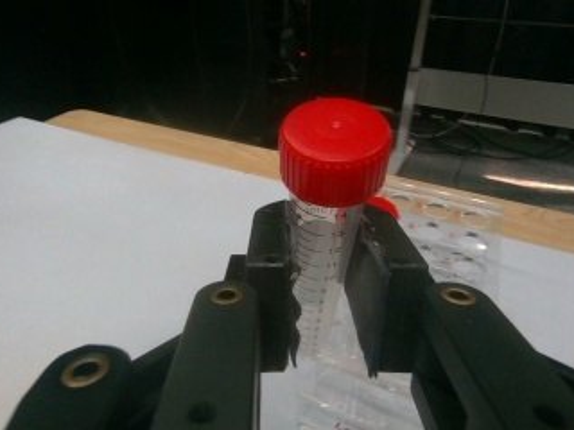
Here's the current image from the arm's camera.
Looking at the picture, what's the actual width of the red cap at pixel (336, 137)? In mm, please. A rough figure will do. 17
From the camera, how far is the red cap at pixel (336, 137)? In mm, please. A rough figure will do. 61
